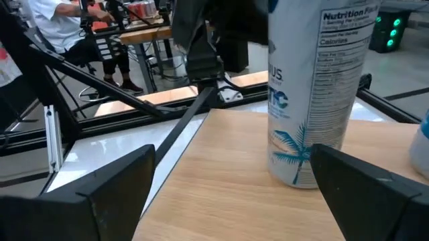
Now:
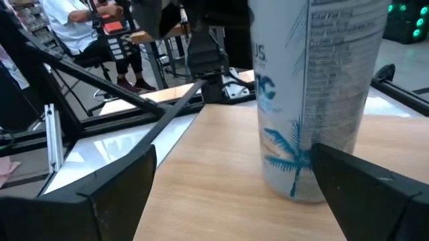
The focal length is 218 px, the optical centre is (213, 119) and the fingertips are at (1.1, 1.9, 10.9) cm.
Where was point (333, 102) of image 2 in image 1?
[329, 112]
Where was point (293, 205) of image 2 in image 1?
[295, 191]
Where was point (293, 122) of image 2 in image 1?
[299, 125]
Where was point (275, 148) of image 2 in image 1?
[283, 145]
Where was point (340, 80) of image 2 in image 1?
[335, 96]
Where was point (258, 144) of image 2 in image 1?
[265, 143]
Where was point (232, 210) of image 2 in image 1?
[240, 197]
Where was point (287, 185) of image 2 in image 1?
[291, 175]
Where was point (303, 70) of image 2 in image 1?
[310, 89]
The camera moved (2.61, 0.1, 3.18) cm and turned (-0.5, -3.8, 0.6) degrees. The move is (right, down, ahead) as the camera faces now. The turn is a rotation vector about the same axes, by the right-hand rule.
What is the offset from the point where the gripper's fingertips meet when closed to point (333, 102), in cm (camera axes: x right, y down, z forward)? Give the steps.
Same point in image 1: (329, 112)
Lens distortion: small
Corrected for the turn = (329, 112) rotated by (0.5, 3.8, -0.6) degrees = (348, 108)
Parallax in x = 348 - 333 = 15 px
Pixels from centre = 348 - 213 = 135 px
Depth = (focal length · move right - pixels from centre · move ahead) / parallax = (218 · 2.61 - 135 · 3.18) / 15 = (568.98 - 429.3) / 15 = 139.68 / 15 = 9.3 cm
Right of the camera = (x - centre x) · depth / focal length = (333 - 213) · 9.3 / 218 = 5.1 cm
Down from the camera = (y - centre y) · depth / focal length = (102 - 119) · 9.3 / 218 = -0.7 cm
From the fingertips = (right, down, depth) - fingertips = (5.1, -0.7, 9.3) - (1.1, 1.9, 10.9) = (4.0, -2.6, -1.6) cm
Between the fingers? no
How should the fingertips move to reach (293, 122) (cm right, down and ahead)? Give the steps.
Same point in image 1: (299, 125)
Lens distortion: small
Corrected for the turn = (299, 125) rotated by (0.5, 3.8, -0.6) degrees = (316, 122)
Parallax in x = 316 - 293 = 23 px
Pixels from centre = 316 - 213 = 103 px
Depth = (focal length · move right - pixels from centre · move ahead) / parallax = (218 · 2.61 - 103 · 3.18) / 23 = (568.98 - 327.54) / 23 = 241.44 / 23 = 10.5 cm
Right of the camera = (x - centre x) · depth / focal length = (293 - 213) · 10.5 / 218 = 3.9 cm
Down from the camera = (y - centre y) · depth / focal length = (122 - 119) · 10.5 / 218 = 0.1 cm
From the fingertips = (right, down, depth) - fingertips = (3.9, 0.1, 10.5) - (1.1, 1.9, 10.9) = (2.8, -1.8, -0.4) cm
Between the fingers? maybe
